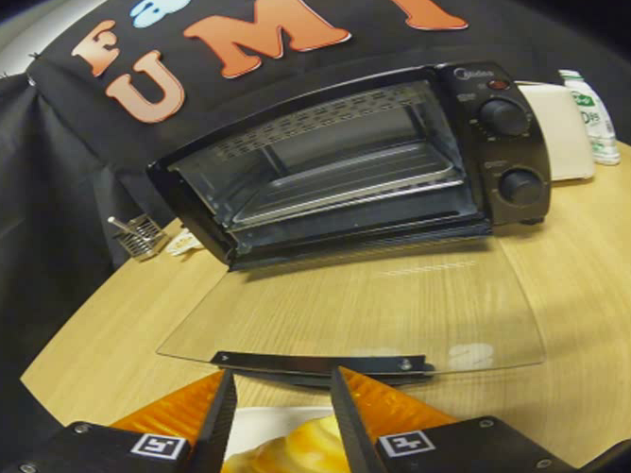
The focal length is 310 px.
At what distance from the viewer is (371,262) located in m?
0.29

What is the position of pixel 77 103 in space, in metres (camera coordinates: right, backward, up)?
(-0.856, -0.797, 0.618)

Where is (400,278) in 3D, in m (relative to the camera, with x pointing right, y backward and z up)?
(0.074, -0.259, -0.041)

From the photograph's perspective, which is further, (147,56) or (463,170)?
(147,56)

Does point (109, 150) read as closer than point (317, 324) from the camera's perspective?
No

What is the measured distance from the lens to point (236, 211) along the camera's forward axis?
36.8 cm

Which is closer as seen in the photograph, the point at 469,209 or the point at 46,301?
the point at 469,209

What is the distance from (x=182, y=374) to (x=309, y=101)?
1.011ft

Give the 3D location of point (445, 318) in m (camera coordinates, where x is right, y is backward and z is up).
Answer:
(0.095, -0.201, -0.064)

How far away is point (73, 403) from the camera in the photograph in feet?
0.92

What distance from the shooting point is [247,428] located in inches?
6.66

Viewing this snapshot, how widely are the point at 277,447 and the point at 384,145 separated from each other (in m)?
0.41

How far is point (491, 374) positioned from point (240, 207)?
0.33m

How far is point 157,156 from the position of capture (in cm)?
96.3

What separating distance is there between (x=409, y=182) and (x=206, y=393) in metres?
0.24

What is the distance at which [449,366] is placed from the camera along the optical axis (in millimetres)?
166

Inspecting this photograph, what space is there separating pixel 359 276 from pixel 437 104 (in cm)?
18.6

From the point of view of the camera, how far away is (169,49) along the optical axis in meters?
0.68

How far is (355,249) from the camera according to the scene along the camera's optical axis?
0.957 feet

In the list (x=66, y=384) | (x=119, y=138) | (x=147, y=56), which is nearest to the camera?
(x=66, y=384)

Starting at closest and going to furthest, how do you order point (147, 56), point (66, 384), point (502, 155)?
1. point (502, 155)
2. point (66, 384)
3. point (147, 56)

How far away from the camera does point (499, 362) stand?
0.15 metres

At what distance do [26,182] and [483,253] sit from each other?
4.148 ft
